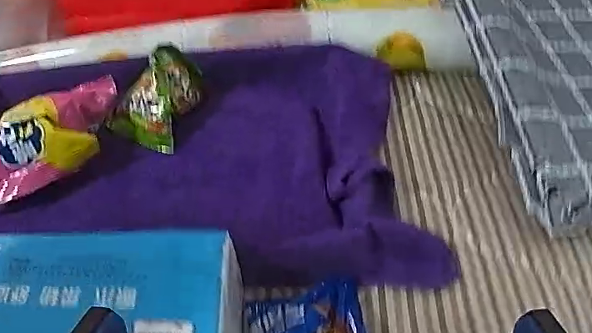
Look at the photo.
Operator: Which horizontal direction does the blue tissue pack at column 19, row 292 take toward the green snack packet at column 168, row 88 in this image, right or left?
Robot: right
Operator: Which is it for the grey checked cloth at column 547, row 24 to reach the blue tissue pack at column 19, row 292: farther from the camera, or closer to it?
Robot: closer
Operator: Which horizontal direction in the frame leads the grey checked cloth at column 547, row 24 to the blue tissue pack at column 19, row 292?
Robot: left
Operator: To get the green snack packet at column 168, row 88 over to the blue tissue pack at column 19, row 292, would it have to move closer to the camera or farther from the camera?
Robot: closer
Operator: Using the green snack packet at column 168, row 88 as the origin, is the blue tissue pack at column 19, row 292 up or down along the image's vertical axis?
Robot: down
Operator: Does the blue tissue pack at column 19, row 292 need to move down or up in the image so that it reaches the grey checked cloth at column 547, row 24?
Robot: up
